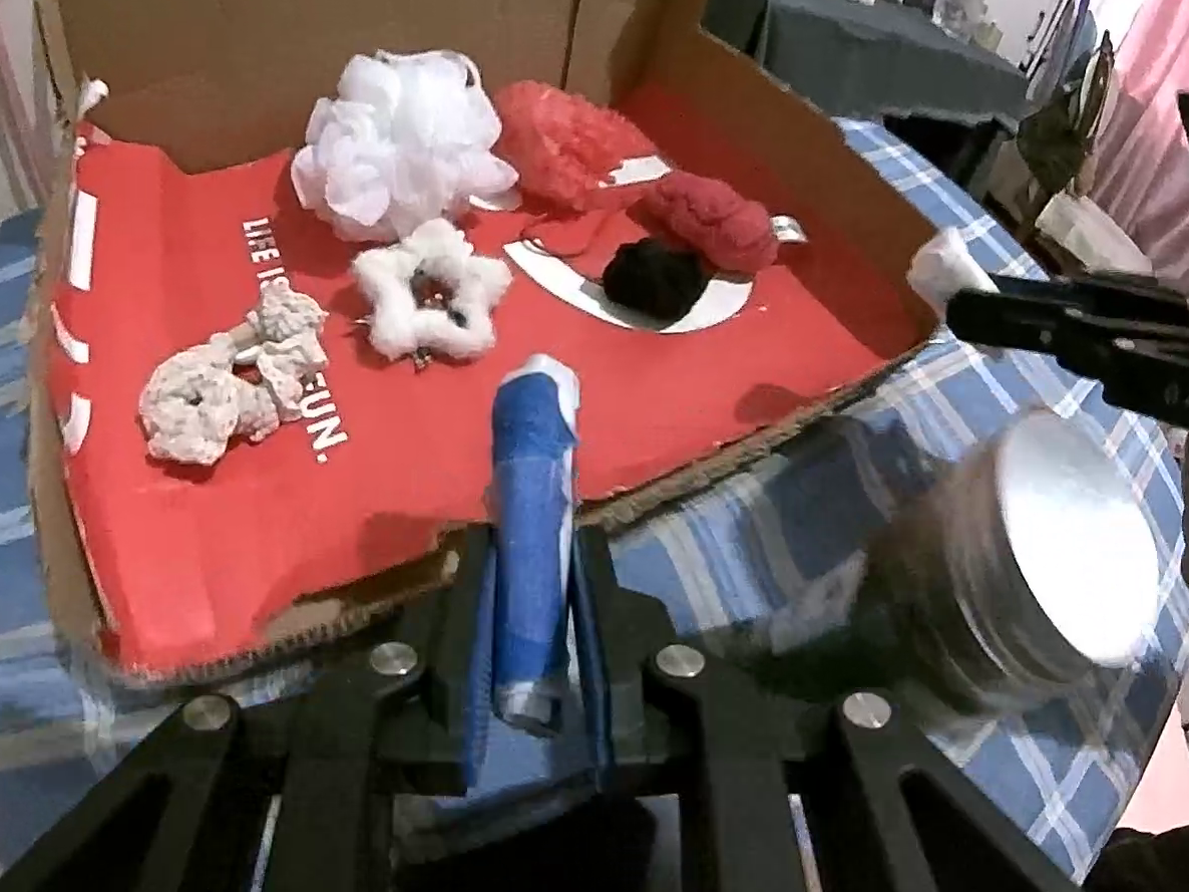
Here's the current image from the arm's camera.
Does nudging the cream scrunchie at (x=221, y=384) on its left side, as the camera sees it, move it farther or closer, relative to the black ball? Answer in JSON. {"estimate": "closer"}
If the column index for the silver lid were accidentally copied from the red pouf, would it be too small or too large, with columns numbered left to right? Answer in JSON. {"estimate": "too small"}
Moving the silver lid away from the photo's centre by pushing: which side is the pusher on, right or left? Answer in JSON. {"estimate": "left"}
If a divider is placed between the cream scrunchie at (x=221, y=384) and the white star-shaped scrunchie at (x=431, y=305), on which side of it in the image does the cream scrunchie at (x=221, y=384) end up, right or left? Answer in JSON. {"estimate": "left"}
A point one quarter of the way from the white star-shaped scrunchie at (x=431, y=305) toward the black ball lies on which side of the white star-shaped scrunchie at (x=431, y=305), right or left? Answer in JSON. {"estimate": "right"}
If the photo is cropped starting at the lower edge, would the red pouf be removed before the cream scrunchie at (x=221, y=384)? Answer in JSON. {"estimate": "no"}
